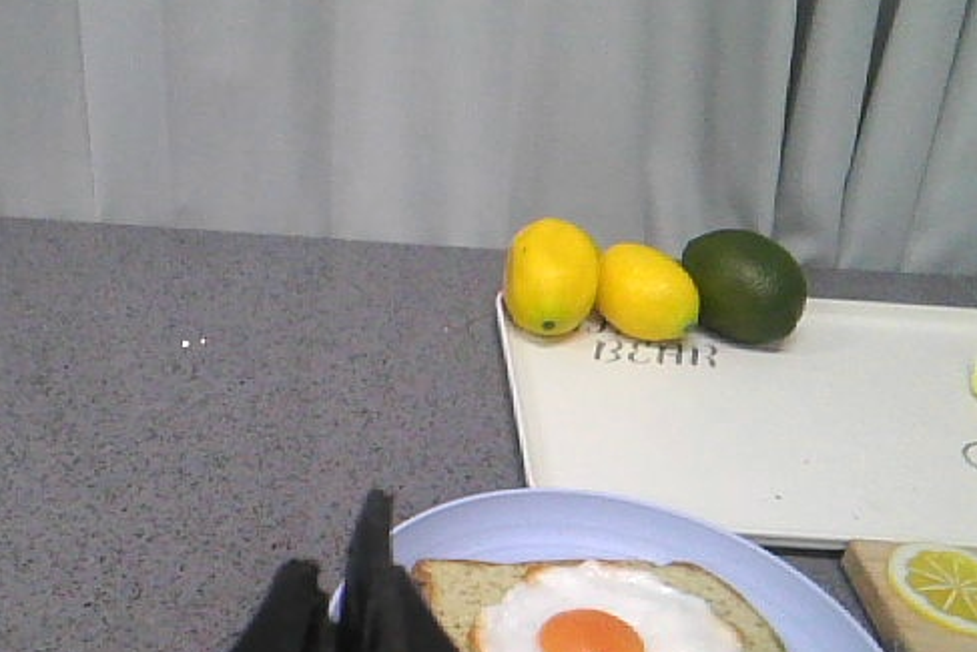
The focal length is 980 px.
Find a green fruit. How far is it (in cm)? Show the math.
Location: (745, 273)
Edge pixels: (732, 230), (764, 342)
Span in the image = sqrt((764 - 732)^2 + (342 - 230)^2) = 116 px
Actual span ≈ 7.6 cm
Distance from the camera = focal length * actual span / span in the image = 980 * 7.6 / 116 = 64.2 cm
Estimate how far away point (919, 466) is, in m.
0.550
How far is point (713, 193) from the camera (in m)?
0.747
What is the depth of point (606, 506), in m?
0.467
